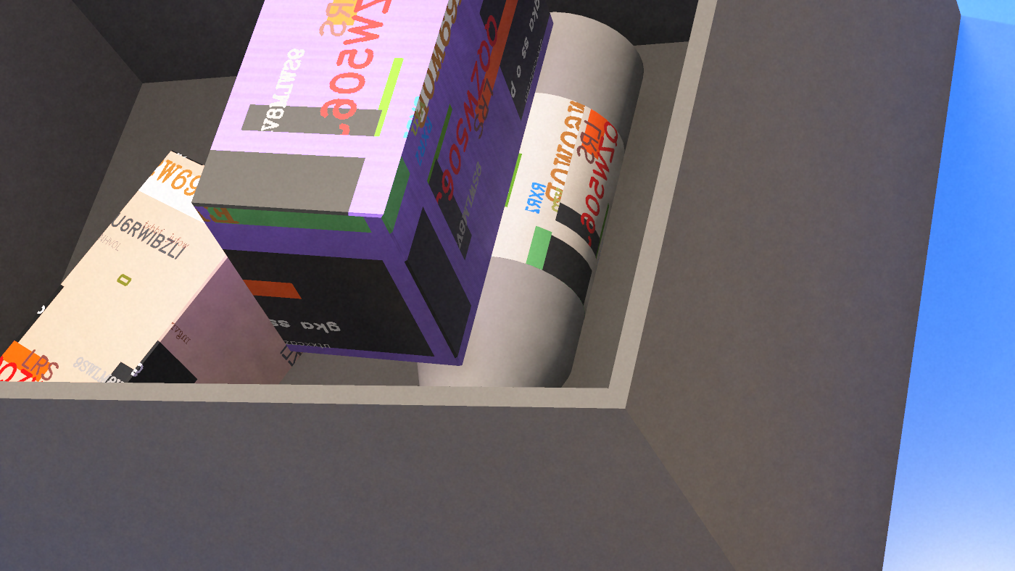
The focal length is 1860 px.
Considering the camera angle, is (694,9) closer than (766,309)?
No

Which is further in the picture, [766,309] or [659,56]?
[659,56]

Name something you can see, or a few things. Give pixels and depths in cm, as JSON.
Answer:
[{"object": "box", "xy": [373, 167], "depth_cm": 58.7}]

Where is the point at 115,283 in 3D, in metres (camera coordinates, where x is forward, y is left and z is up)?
(0.733, 0.154, 0.001)

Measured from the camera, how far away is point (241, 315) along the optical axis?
0.73 meters

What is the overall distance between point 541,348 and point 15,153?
0.946 ft

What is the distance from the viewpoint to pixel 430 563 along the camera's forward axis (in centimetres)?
53.6

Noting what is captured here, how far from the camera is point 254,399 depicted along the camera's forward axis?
0.47 m

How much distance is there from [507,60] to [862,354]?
17.3 centimetres

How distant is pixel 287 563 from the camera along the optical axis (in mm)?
564

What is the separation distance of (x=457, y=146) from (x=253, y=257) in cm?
7.9

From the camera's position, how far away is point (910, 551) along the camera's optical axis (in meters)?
0.62

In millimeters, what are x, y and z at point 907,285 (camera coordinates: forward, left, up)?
(654, -140, 0)

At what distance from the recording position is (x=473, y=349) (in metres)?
0.66

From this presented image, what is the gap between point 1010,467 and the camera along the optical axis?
0.62m

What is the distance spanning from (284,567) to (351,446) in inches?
4.13

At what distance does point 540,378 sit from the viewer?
670 millimetres

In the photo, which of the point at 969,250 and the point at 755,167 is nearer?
the point at 755,167
